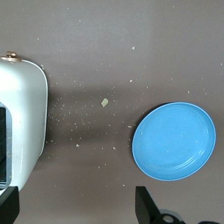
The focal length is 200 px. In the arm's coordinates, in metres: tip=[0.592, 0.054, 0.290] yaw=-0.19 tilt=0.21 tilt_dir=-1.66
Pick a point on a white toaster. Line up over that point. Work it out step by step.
White toaster: at (23, 108)
Spot straight below the gripper: (82, 104)
Offset right in the image ≈ -0.083 m
Offset up in the image ≈ 0.035 m (as if seen from straight overhead; perspective puts the point's pixel below the landing spot)
Image right, in the arm's axes = (cos(yaw), sin(yaw)) = (cos(-0.19), sin(-0.19)) = (0.982, -0.189)
Image up, in the arm's axes = (-sin(yaw), cos(yaw)) = (0.189, 0.982)
Move = offset right · image right + offset up · image up = -0.083 · (0.982, -0.189) + 0.035 · (0.189, 0.982) = (-0.075, 0.050) m
Goal = tip + move = (0.592, 0.054) + (-0.075, 0.050) = (0.517, 0.104) m
Length of the move = √((-0.075)² + 0.050²) = 0.090 m
Lined up before the move (within 0.02 m)? 0.090 ≥ 0.02, so no
